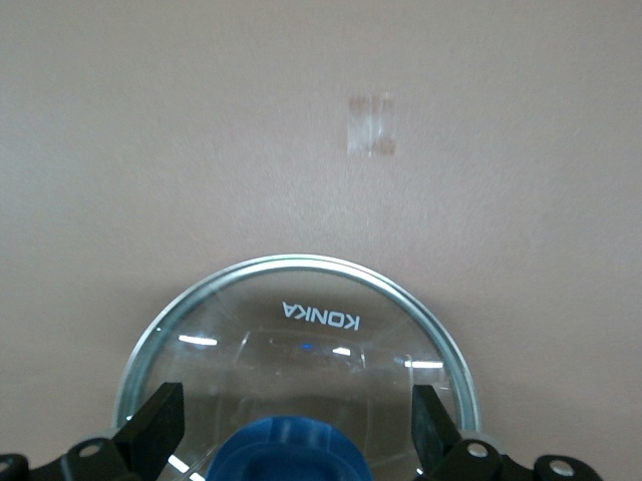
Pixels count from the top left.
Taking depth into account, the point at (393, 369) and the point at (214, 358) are eighty-seven millimetres apart.
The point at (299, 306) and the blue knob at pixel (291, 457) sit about seventy-one millimetres from each other.
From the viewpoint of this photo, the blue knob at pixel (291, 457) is one hundred thirty-two millimetres away.
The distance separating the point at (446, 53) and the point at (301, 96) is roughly seventy-five millimetres.
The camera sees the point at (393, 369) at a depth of one hundred eighty-eight millimetres.
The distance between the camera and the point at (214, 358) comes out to one hundred eighty-eight millimetres.
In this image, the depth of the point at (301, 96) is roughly one hundred ninety-one millimetres.
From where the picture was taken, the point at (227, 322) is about one hundred eighty-seven millimetres away.
